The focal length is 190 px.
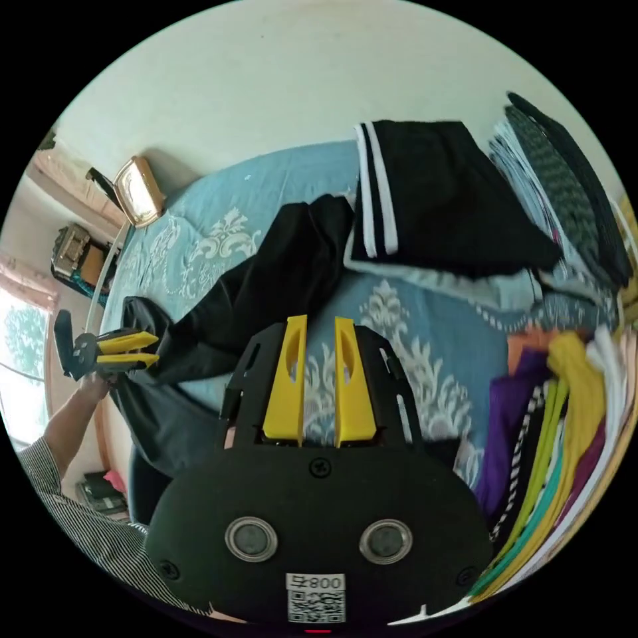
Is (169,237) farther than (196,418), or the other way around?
(169,237)

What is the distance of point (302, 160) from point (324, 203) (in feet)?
0.794

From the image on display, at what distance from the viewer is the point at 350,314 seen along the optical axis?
266 millimetres

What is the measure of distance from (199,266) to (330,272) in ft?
1.103

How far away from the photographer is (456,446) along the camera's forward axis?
7.16 inches

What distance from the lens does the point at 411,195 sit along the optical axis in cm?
18.6

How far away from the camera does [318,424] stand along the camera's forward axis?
24.1 cm

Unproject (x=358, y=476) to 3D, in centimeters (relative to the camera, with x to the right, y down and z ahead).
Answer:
(1.0, 4.3, 4.2)

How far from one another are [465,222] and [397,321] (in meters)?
0.163

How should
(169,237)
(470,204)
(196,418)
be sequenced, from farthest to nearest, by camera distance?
(169,237), (196,418), (470,204)

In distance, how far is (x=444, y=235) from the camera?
6.94 inches

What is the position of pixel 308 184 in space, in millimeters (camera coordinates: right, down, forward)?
(-30, -314, 351)

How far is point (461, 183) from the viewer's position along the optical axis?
172 mm

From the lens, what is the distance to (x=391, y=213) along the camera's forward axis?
188 mm

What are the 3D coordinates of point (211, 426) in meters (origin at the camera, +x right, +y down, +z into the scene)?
(-0.206, 0.191, 0.281)

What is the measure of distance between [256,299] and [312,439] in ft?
0.752

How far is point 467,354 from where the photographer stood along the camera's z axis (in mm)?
211

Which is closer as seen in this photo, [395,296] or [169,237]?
[395,296]

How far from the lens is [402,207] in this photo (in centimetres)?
18.6

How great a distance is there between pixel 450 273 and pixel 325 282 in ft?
0.608

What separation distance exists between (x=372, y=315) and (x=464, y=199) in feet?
0.700

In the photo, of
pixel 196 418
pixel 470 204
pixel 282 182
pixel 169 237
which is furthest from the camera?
pixel 169 237
